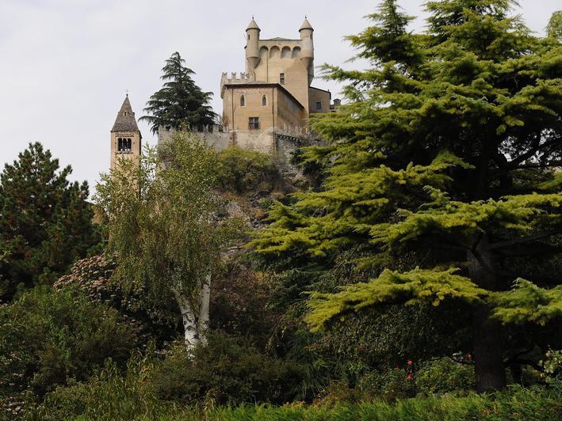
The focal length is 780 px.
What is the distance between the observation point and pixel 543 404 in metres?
10.4

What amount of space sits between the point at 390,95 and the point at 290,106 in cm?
6323

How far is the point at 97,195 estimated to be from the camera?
2738 cm

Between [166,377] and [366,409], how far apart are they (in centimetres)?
992

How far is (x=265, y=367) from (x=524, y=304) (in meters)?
11.0

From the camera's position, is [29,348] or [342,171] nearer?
[342,171]

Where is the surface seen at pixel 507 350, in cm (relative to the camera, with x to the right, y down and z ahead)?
(494, 306, 1708)

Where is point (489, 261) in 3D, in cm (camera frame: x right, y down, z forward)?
(409, 100, 1535)

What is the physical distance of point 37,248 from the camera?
35.7 metres

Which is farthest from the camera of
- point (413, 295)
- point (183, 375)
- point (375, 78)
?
point (183, 375)

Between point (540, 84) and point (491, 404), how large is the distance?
6.44m

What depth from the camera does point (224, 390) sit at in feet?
70.4

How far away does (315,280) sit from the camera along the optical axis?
24.2 metres

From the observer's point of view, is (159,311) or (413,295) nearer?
(413,295)

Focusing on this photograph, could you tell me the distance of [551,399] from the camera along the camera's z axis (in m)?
10.4

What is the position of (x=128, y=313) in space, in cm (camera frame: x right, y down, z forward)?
(-574, 388, 2908)

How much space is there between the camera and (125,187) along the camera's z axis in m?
26.4

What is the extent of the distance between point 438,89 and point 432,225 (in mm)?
3142

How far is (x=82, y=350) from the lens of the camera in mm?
23602

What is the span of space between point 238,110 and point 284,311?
161 feet

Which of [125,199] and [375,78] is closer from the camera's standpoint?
[375,78]

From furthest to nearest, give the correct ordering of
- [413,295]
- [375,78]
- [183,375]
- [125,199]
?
[125,199] > [183,375] > [375,78] > [413,295]

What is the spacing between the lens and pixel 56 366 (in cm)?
2268
